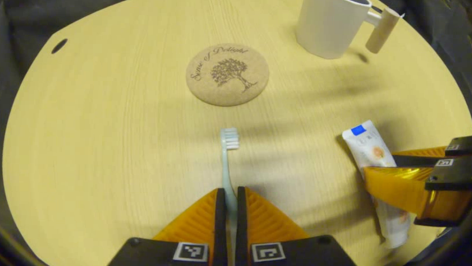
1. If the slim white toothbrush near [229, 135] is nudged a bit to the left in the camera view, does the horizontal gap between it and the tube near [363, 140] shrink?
No.
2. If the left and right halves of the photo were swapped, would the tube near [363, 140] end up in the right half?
No.
